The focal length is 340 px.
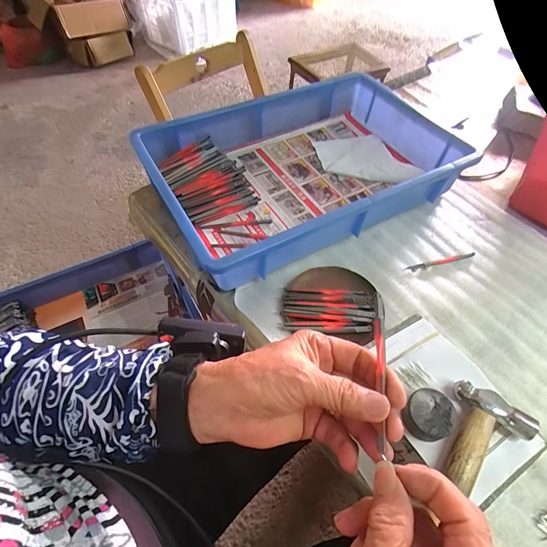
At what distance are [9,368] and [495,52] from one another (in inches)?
46.90

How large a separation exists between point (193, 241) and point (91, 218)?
1059 millimetres

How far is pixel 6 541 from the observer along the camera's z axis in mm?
171

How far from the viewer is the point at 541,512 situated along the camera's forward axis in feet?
0.979

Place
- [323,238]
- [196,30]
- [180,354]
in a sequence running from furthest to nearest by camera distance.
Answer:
[196,30]
[323,238]
[180,354]

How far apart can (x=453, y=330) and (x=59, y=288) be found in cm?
73.4

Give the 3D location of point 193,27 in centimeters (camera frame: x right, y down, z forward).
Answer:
(-44.1, -135.4, 184.9)

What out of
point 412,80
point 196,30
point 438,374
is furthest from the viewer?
point 196,30

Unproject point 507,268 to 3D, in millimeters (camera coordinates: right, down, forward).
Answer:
(313, -7, 449)

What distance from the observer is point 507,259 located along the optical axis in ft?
1.507

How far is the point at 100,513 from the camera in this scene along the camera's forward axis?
25.1cm

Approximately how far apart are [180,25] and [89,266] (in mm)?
2032

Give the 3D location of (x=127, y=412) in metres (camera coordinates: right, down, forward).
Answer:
(-0.093, 0.088, 0.213)

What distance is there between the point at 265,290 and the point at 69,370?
0.230m

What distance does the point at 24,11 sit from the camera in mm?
1601

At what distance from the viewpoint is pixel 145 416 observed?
8.69 inches

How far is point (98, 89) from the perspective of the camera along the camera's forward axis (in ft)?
5.479

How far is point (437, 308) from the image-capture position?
16.29 inches

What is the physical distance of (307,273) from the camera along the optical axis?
424mm

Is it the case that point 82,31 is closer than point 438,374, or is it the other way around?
point 438,374

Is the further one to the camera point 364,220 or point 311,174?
point 311,174

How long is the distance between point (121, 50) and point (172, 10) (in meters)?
0.388

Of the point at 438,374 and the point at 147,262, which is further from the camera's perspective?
the point at 147,262
